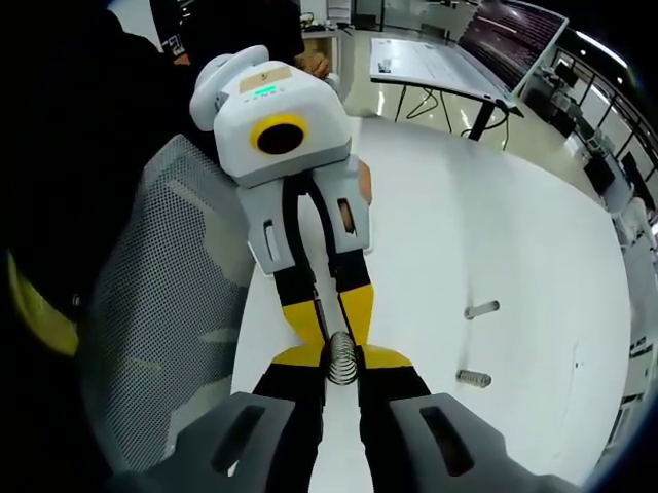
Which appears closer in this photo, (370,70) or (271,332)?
(271,332)

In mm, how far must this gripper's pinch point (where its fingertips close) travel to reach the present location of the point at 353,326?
17

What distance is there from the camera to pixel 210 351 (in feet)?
0.71

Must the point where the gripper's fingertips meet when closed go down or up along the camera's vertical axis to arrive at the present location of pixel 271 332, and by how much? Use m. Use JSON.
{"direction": "down", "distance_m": 0.033}

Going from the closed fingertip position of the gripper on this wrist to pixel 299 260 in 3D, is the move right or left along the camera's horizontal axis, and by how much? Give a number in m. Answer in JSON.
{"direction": "left", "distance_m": 0.027}

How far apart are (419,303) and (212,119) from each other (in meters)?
0.27

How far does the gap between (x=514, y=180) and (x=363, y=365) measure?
1.582 ft

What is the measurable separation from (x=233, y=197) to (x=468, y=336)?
0.35 meters

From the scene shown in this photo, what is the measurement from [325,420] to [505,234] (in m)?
0.37

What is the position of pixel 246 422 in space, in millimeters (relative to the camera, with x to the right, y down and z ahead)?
(-27, 50, 45)

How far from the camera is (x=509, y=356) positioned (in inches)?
7.96

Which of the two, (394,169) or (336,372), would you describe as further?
(394,169)

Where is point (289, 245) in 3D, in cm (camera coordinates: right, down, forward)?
(-3.0, -0.3, 13.3)

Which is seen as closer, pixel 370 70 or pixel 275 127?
pixel 275 127

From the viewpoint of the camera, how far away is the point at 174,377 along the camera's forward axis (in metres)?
0.16

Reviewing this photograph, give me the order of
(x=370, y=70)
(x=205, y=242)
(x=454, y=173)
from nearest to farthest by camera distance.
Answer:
(x=205, y=242), (x=370, y=70), (x=454, y=173)

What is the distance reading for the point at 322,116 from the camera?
0.290 feet

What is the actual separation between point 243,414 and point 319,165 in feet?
0.44

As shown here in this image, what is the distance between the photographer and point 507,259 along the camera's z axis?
0.855 feet

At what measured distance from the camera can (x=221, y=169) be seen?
225mm

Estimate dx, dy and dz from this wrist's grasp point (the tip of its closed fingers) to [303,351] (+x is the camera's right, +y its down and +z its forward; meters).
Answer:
(-0.020, -0.012, -0.027)

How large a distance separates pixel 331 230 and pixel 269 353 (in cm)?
17.4

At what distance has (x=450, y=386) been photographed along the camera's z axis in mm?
197

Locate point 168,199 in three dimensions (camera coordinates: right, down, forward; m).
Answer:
(-0.172, -0.052, 0.168)

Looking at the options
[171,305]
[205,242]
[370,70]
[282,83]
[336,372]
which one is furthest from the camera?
[370,70]

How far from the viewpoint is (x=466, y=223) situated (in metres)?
0.29

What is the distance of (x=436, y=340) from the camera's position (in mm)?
223
